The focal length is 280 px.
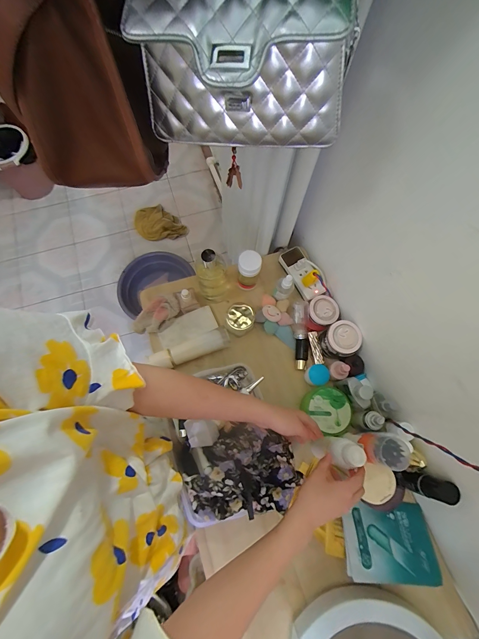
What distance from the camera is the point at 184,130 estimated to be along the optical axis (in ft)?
1.086

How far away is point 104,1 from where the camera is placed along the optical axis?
1.102 feet

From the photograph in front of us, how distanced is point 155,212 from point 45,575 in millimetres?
1696

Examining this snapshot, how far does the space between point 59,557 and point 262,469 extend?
0.364 m

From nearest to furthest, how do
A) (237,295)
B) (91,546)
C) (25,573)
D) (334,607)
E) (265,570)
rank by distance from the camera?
(25,573)
(91,546)
(265,570)
(334,607)
(237,295)

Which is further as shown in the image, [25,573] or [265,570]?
[265,570]

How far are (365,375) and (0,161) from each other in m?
2.045

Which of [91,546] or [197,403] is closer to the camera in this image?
[91,546]

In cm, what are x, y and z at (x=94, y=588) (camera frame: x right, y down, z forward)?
(-10.9, 20.3, 21.2)

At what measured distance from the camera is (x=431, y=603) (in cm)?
52.8

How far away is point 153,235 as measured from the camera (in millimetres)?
1600

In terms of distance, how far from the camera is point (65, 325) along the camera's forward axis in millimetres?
290

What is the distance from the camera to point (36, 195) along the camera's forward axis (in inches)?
72.43

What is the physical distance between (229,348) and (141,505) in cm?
36.8

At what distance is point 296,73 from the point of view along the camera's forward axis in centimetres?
27.0

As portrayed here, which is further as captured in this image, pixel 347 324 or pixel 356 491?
pixel 347 324

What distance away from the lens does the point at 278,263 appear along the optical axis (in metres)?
0.746

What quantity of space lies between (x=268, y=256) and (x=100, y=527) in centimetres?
64.4

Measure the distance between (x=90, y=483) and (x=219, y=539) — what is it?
0.445m

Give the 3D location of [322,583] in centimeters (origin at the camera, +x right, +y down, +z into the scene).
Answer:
(15.8, 50.1, 53.2)

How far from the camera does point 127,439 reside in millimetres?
376

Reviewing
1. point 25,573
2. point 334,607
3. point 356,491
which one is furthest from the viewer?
point 334,607

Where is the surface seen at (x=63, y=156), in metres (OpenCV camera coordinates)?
(-0.197, -0.182, 0.313)
